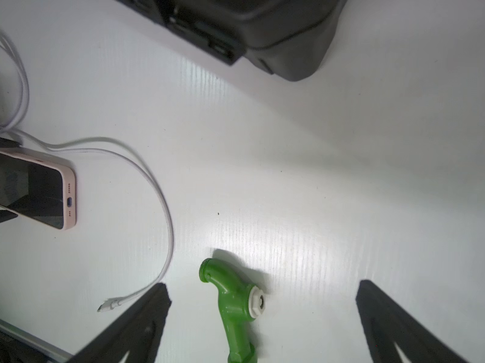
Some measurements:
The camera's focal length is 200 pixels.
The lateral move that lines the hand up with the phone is 302 millimeters to the left.
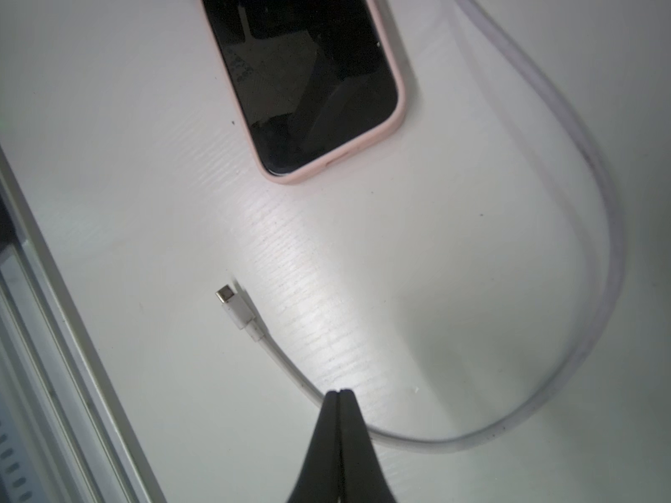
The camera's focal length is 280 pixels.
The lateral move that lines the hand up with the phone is 12 millimeters to the left.
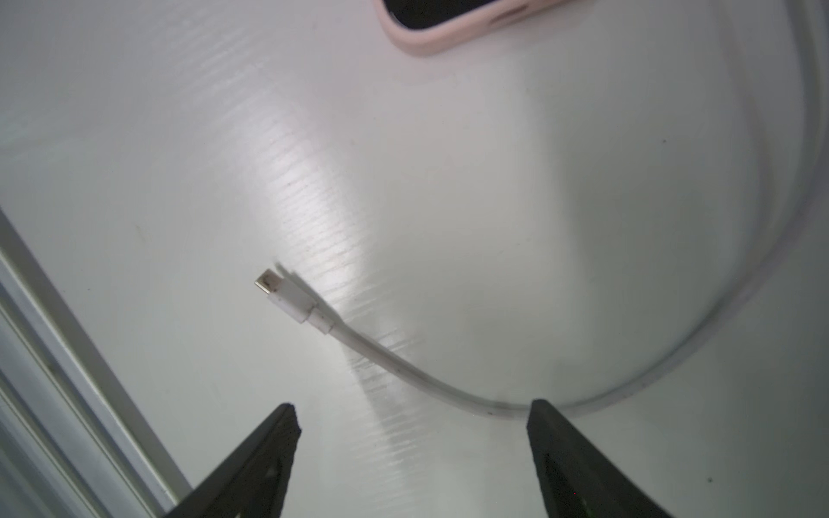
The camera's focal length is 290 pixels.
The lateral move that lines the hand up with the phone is 5 millimeters to the right.
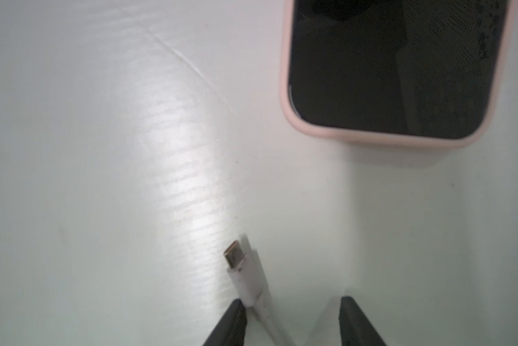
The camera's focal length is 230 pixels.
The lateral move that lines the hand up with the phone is 36 millimeters to the right.
